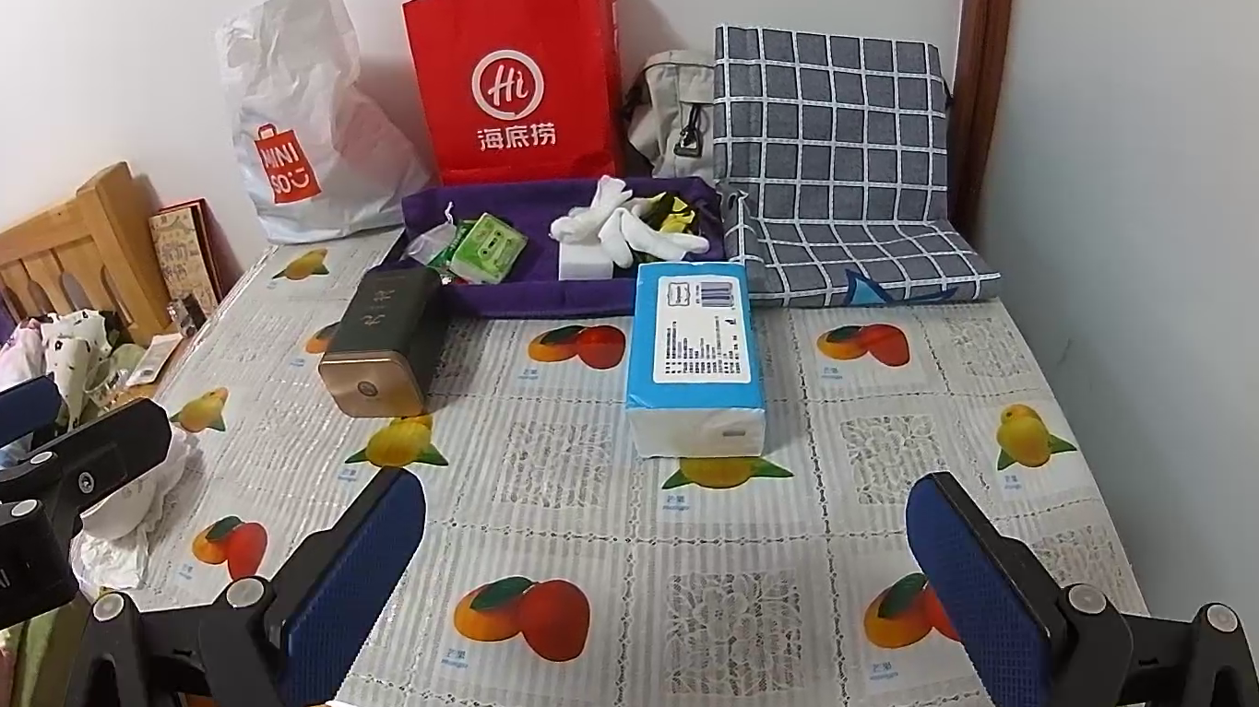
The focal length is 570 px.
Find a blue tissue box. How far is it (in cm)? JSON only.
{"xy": [693, 383], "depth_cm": 36.6}
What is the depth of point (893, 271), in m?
0.507
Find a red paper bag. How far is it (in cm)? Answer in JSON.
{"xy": [514, 59], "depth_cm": 57.2}
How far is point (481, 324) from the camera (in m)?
0.509
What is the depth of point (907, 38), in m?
0.669
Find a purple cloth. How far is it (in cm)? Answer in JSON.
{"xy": [528, 292], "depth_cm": 48.9}
